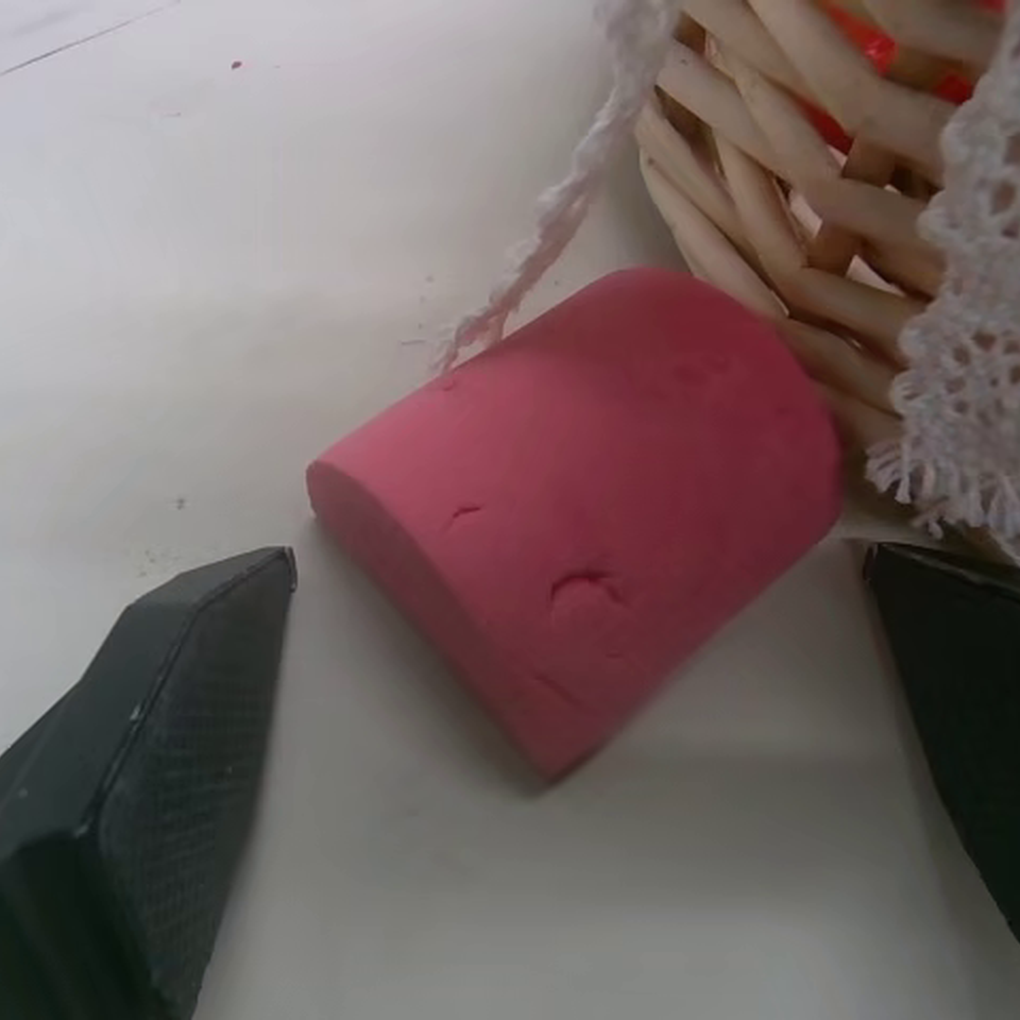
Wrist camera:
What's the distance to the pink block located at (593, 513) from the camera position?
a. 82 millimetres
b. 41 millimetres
a
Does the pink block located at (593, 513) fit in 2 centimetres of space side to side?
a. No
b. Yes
a
